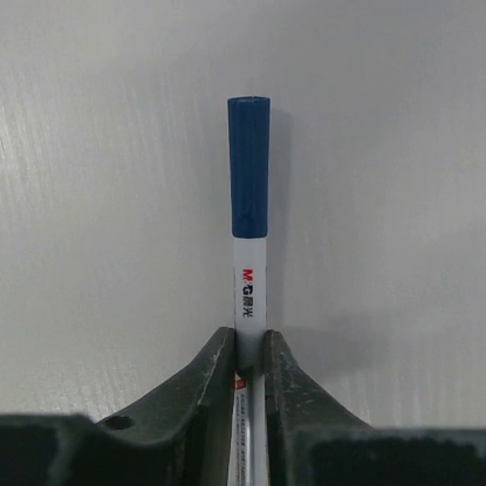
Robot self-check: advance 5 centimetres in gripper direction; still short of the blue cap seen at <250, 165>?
no
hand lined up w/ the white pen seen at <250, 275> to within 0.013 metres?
no
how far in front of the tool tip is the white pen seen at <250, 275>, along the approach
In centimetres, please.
approximately 0.9 centimetres
